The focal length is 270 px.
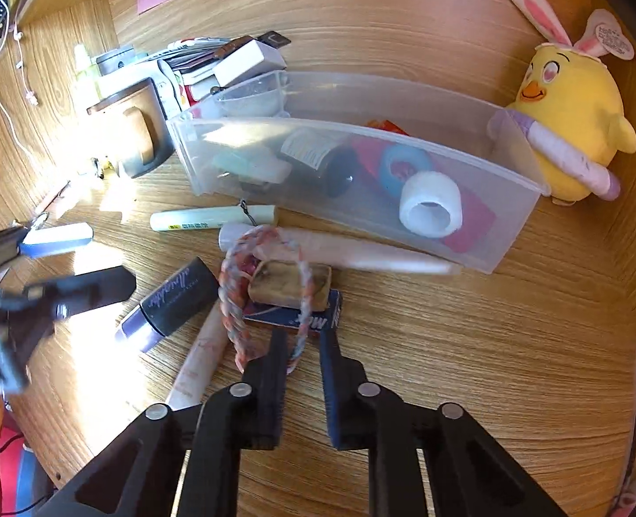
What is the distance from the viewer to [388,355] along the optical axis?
12.6cm

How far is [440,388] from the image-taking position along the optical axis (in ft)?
0.366

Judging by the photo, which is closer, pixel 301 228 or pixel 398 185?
pixel 398 185

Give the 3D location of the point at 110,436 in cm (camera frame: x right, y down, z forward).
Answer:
(-11.3, 9.8, 9.2)

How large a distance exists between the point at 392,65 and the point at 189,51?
259 millimetres

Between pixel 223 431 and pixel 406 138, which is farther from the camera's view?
pixel 406 138

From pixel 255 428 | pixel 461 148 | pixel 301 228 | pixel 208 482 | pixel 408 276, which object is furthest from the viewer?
pixel 461 148

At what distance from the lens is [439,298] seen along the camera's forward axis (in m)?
0.146

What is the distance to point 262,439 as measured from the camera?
61 millimetres

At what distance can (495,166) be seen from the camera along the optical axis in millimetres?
104

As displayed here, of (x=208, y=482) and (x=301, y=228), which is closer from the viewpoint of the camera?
(x=208, y=482)

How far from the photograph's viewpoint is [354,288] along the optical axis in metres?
0.154

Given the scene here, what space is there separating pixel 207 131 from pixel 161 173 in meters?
0.153

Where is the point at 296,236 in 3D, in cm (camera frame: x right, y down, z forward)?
(-1.3, -1.3, 16.6)

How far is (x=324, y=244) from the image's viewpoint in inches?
6.36

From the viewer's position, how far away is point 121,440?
4.6 centimetres

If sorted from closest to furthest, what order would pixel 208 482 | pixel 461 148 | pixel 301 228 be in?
1. pixel 208 482
2. pixel 301 228
3. pixel 461 148

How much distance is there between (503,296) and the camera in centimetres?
14.2

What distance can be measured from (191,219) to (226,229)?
44 mm

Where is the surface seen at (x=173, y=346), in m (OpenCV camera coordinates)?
(-0.082, 0.050, 0.133)

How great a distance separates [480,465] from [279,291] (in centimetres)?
11.5

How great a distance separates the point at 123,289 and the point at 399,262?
146mm

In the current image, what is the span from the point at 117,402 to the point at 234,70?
36.2cm
